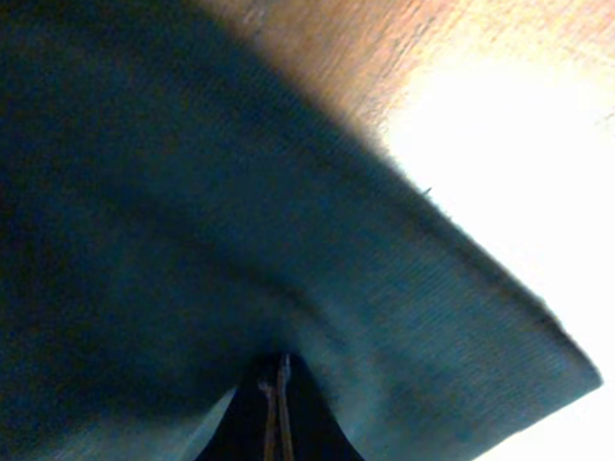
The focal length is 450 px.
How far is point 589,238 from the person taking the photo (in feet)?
0.279

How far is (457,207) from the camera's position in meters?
0.081

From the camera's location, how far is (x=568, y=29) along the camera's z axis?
0.068 meters

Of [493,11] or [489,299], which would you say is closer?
[493,11]

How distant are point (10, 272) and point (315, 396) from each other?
6.0 cm

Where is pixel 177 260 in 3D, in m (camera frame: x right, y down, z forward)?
(-0.024, 0.005, 0.081)

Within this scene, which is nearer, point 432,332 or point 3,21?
point 3,21

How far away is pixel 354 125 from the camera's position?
2.89 inches

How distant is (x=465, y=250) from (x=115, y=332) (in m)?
0.069

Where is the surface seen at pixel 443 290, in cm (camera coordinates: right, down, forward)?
(2.5, 1.1, 8.7)

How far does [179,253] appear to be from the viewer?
0.080 meters

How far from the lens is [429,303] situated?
0.088 m

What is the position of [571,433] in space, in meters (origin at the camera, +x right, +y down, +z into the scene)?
(0.061, 0.048, 0.110)

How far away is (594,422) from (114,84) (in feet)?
0.406

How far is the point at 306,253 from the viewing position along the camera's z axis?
82 millimetres

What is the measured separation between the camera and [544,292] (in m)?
0.091

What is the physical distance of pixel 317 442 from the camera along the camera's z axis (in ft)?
0.198

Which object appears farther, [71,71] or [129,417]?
[129,417]

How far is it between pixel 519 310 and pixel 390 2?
6.2 cm

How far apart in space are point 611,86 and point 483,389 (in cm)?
6.3

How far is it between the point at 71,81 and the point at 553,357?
0.344ft
